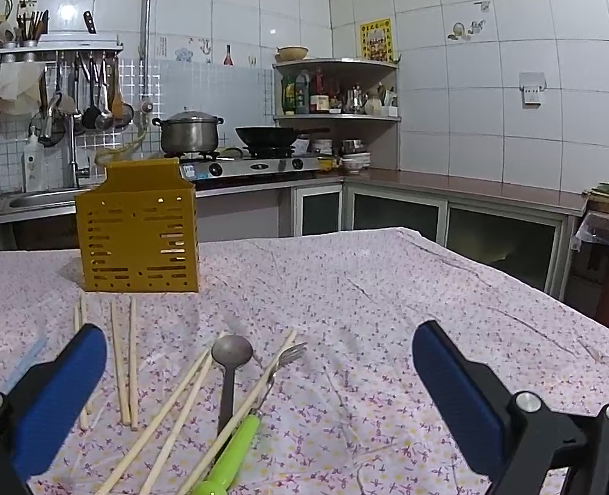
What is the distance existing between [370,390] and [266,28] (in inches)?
85.71

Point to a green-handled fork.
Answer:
(239, 446)

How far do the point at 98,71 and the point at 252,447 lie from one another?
1.626 meters

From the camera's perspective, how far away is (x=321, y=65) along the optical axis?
1938mm

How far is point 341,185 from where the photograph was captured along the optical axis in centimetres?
173.4

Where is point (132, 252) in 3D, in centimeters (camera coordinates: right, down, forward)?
(-20.8, 0.8, 41.6)

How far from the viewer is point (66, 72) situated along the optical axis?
3.967 ft

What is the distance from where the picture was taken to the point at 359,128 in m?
2.283

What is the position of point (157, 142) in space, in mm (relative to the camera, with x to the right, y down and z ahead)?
(-699, -502, 1623)

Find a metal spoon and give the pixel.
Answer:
(231,374)

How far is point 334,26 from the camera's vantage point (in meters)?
2.228

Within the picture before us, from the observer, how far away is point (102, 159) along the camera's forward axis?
55.50 inches

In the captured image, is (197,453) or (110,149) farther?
(110,149)

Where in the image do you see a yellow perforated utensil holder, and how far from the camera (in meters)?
[138, 230], 0.411 meters

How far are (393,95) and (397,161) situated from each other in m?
0.396

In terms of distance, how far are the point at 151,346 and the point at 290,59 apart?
78.91 inches

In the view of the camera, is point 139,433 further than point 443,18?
No

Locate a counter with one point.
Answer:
(467, 182)

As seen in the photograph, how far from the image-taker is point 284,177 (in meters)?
1.564

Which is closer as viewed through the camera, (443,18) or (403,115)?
(443,18)

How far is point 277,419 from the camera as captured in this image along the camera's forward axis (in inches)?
9.21
